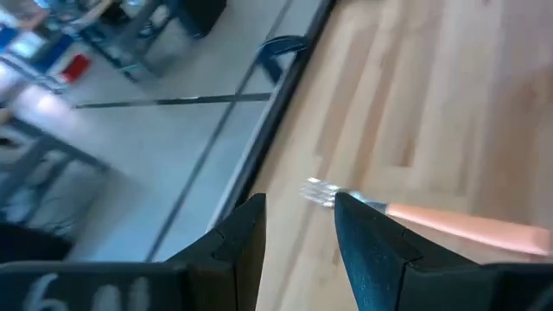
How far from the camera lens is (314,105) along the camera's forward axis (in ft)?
1.293

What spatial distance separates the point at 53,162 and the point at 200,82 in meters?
1.662

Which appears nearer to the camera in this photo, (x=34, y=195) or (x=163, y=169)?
(x=163, y=169)

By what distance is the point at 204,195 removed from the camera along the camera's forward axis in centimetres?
176.3

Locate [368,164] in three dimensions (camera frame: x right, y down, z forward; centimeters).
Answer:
(9.8, 0.7, 30.4)

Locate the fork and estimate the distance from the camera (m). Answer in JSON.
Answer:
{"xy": [432, 218], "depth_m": 0.238}

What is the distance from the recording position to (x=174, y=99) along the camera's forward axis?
8.834 feet

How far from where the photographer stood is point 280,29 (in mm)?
2368

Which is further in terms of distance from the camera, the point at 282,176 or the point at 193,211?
the point at 193,211

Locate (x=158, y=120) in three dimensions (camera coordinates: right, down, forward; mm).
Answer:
(-1137, -355, 2651)

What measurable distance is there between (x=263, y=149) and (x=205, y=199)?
1443 mm

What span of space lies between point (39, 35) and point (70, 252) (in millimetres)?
4020

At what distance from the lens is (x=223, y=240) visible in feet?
0.220

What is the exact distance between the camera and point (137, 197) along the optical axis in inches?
84.57

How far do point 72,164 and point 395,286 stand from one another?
366.9 centimetres

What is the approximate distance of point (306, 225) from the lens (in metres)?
0.304

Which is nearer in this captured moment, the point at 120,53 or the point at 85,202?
the point at 85,202

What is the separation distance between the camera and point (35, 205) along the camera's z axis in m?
2.544
